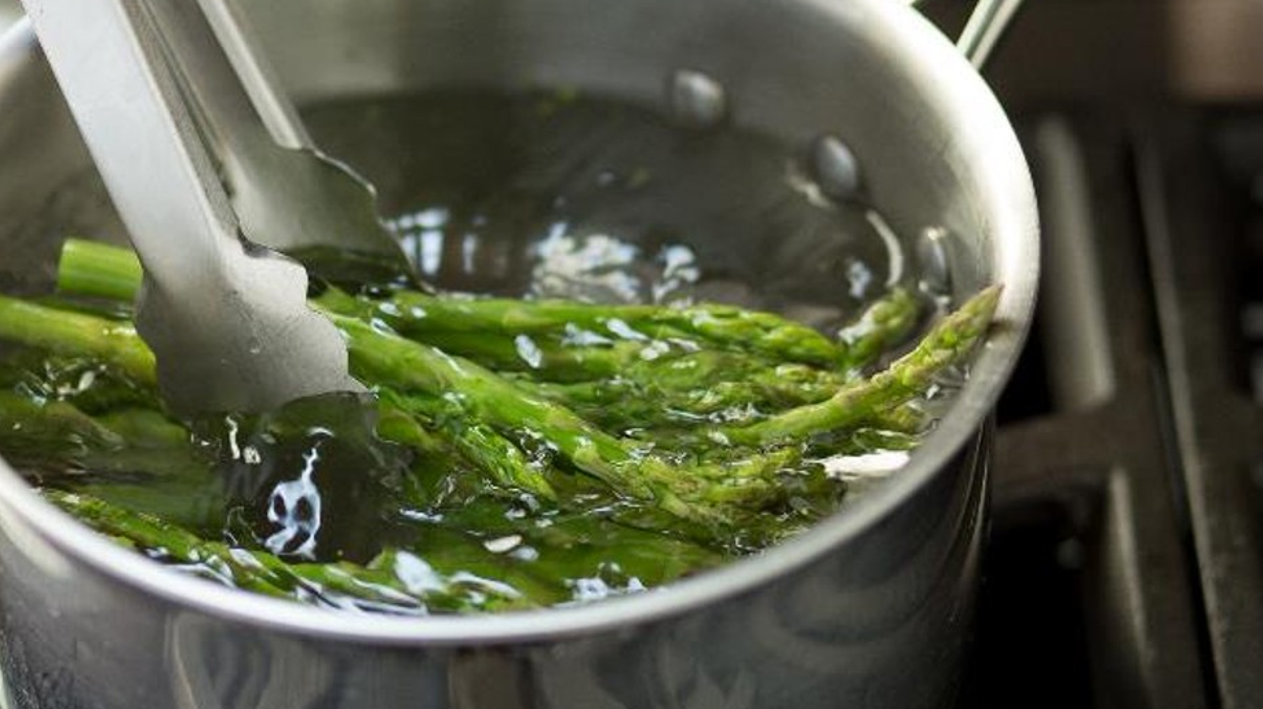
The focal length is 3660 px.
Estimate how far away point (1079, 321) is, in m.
0.694
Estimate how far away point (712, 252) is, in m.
0.659
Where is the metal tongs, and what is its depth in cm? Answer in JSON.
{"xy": [160, 83], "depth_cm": 58.4}
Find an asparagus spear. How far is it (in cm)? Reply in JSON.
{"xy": [502, 315], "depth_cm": 62.6}
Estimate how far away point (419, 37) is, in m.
0.667
